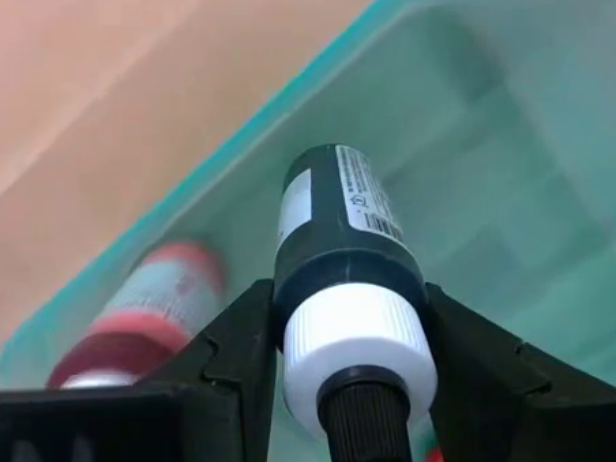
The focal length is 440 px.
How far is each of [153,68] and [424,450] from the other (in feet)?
0.682

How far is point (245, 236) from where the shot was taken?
0.589ft

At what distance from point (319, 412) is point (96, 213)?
13.9 cm

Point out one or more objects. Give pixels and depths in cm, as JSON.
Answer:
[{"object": "dark food-coloring bottle", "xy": [337, 235], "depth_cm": 9.0}, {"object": "red-labelled bottle", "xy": [146, 316], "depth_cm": 12.1}, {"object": "green tray", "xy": [534, 146], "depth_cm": 17.1}]

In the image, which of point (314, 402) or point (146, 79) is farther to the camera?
point (146, 79)

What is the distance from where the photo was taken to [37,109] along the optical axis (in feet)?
0.531

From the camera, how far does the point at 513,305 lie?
19.3 cm

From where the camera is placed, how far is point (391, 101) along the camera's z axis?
16.4 cm

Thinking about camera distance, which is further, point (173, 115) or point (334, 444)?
point (173, 115)

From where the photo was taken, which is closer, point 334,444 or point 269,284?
point 334,444

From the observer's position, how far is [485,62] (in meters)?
0.161

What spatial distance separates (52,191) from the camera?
0.171 metres

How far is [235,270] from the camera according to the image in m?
0.184

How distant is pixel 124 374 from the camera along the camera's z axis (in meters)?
0.102

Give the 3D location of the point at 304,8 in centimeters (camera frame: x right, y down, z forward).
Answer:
(-0.1, -7.8, 15.4)

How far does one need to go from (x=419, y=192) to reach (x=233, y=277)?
8.3 centimetres

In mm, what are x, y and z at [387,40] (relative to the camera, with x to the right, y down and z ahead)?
(29, -69, 158)
